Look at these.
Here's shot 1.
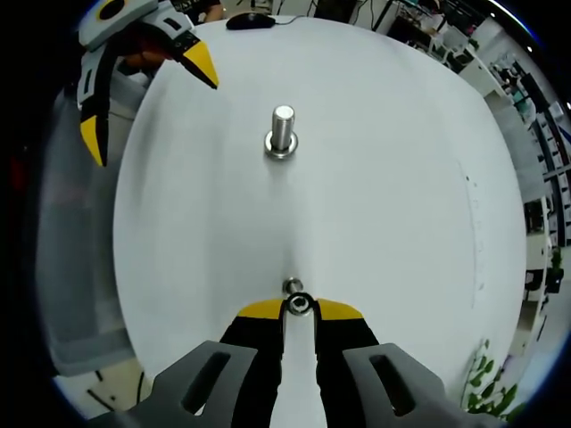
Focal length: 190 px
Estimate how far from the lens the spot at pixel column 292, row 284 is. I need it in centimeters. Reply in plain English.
The photo places the spot at pixel column 292, row 284 at a depth of 17.1 cm.
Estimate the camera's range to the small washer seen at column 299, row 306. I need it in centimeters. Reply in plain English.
Seen from the camera, the small washer seen at column 299, row 306 lies at a depth of 12.0 cm.
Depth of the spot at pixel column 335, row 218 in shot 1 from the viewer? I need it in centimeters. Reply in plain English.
Measured from the camera, the spot at pixel column 335, row 218 in shot 1 is 19.8 cm away.
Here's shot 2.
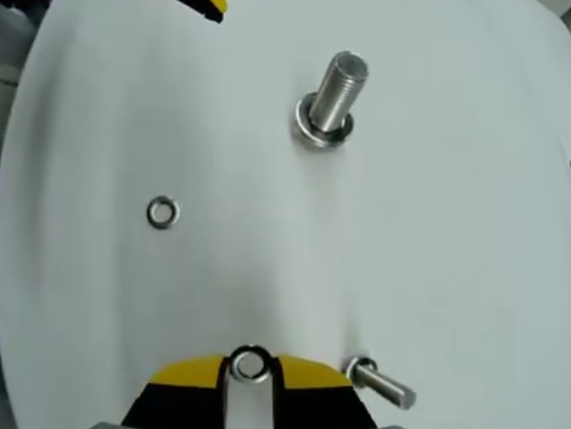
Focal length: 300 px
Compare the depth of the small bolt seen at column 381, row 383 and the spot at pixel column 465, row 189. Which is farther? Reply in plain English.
Comparing how far the small bolt seen at column 381, row 383 and the spot at pixel column 465, row 189 are from the camera, the farther is the spot at pixel column 465, row 189.
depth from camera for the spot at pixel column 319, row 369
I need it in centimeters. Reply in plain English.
The camera sees the spot at pixel column 319, row 369 at a depth of 9.6 cm.
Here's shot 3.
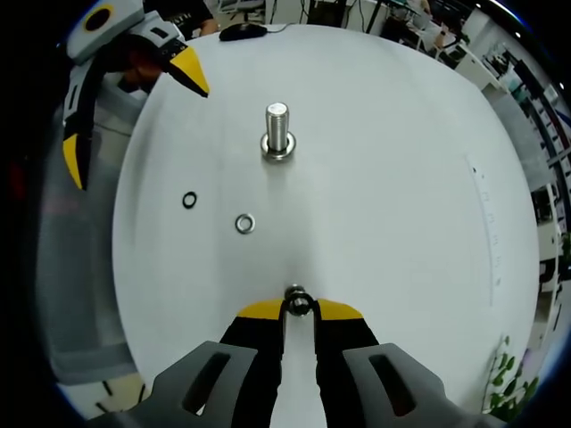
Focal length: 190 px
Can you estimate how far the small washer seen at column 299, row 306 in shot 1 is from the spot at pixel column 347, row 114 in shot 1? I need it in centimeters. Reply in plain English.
The 3D distance between the spot at pixel column 347, row 114 in shot 1 and the small washer seen at column 299, row 306 in shot 1 comes to 23.8 cm.
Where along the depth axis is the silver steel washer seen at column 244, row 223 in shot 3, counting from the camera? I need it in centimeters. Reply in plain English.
Along the camera's viewing axis, the silver steel washer seen at column 244, row 223 in shot 3 is 17.6 cm out.
